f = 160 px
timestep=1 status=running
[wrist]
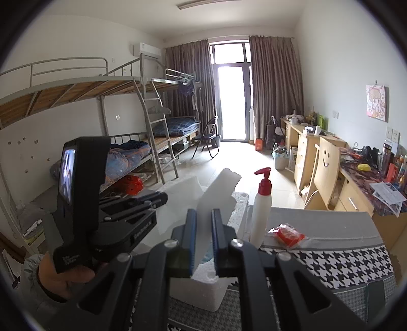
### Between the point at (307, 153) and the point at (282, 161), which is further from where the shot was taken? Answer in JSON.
{"answer": "point at (282, 161)"}

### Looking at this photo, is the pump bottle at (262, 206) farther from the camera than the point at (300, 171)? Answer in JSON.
{"answer": false}

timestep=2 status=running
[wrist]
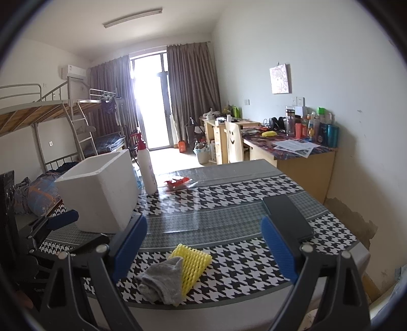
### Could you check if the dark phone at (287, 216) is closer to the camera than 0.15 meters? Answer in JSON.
{"answer": false}

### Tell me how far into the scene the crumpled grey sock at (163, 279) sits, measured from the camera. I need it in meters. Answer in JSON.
{"answer_m": 0.19}

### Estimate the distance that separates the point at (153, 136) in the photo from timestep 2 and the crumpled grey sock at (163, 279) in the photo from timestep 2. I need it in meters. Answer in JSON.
{"answer_m": 4.04}

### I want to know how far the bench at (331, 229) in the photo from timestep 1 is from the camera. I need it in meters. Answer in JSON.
{"answer_m": 0.32}

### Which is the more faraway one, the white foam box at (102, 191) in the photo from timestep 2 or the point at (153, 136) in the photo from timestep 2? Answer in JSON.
{"answer": "point at (153, 136) in the photo from timestep 2"}

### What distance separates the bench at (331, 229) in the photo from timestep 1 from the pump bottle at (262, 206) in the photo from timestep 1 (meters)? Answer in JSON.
{"answer_m": 0.28}

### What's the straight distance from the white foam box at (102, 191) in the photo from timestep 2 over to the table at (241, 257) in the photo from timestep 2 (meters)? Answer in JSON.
{"answer_m": 0.30}

